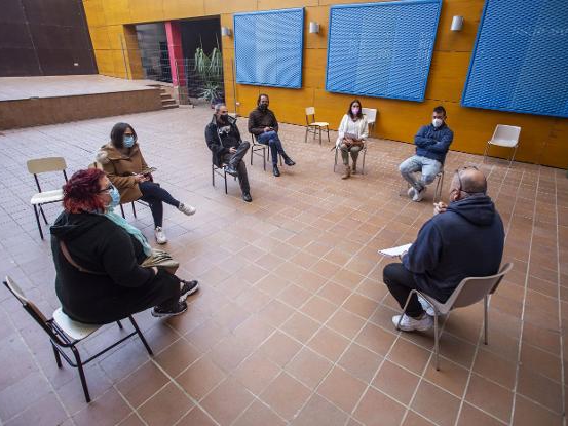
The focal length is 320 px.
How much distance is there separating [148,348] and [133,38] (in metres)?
14.9

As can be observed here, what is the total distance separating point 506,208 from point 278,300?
3.71 m

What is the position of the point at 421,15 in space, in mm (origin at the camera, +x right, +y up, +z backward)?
(2809, 4013, -6414)

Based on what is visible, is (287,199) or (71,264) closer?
(71,264)

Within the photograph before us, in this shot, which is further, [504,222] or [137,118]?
[137,118]

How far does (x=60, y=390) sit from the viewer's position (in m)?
2.03

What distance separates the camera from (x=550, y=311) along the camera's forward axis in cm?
264

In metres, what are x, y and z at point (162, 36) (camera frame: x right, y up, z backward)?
(-5.48, 8.02, -14.68)

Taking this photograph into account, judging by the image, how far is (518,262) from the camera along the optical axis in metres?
3.29

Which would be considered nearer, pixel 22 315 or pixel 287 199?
pixel 22 315

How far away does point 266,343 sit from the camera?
2333 millimetres

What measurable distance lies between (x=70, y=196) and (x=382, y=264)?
266 cm

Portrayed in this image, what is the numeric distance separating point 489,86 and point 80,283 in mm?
7263

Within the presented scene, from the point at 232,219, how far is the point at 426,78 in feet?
17.8

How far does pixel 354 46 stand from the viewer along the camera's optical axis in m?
7.49

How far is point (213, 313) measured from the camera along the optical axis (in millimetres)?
2607

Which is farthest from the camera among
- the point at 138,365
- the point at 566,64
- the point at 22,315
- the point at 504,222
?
the point at 566,64

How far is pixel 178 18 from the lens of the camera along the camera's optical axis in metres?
11.1

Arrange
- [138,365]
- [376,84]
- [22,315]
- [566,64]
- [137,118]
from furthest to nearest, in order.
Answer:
[137,118]
[376,84]
[566,64]
[22,315]
[138,365]

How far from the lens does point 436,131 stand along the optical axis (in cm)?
455

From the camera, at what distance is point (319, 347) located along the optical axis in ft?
7.53

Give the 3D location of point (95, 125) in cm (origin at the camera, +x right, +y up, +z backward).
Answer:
(-531, 246, -917)

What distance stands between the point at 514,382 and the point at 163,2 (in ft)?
45.0
